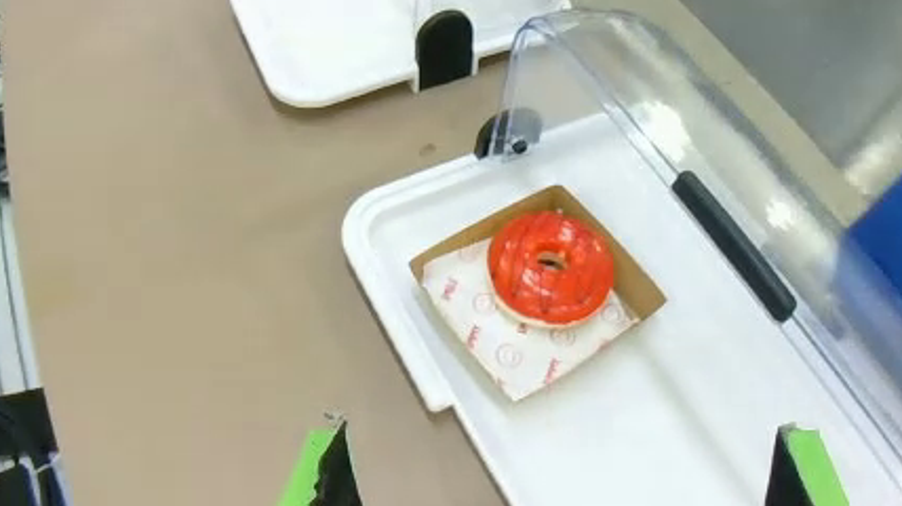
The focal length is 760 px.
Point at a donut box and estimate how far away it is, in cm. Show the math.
Location: (525, 357)
Opposite edges: (491, 216), (587, 360)
Apparent span = √((587 − 491)² + (360 − 216)²) = 173 px
Actual span ≈ 12.8 cm
Depth = focal length × actual span ÷ apparent span = 760 × 12.8 ÷ 173 = 56.2 cm
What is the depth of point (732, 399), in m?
0.539
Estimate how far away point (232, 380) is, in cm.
49.3
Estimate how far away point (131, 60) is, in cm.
64.8
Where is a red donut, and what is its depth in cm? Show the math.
Location: (553, 273)
Opposite edges: (489, 268), (612, 268)
Apparent span = 612 − 489 = 123 px
Actual span ≈ 8.8 cm
Depth = focal length × actual span ÷ apparent span = 760 × 8.8 ÷ 123 = 54.4 cm
